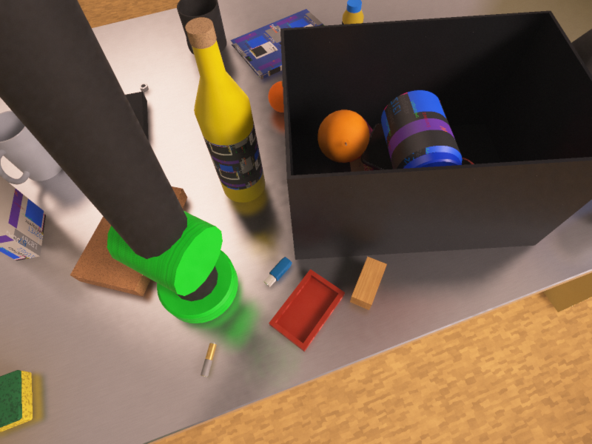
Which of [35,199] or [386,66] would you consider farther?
[35,199]

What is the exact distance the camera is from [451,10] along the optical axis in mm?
884

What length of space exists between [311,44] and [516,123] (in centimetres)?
35.8

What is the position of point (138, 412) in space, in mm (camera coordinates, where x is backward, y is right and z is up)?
(-493, -210, -254)

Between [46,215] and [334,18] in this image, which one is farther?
[334,18]

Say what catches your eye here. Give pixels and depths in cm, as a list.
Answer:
- jar (419, 132): 45.5 cm
- mug (24, 152): 62.3 cm
- block (368, 283): 53.8 cm
- tray (306, 309): 54.8 cm

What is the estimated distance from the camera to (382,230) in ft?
1.689

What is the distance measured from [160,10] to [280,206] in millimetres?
2419

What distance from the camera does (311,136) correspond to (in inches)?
27.88

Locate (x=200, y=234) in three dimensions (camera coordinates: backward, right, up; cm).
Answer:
(-40.2, -10.4, -1.4)

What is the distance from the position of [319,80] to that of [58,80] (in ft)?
1.475

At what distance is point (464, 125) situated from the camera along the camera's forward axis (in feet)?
2.319

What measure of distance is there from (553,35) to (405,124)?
0.840 ft

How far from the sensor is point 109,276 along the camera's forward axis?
0.557m

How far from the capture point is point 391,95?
634mm

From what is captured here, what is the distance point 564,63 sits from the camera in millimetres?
494

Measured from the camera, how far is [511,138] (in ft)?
2.046
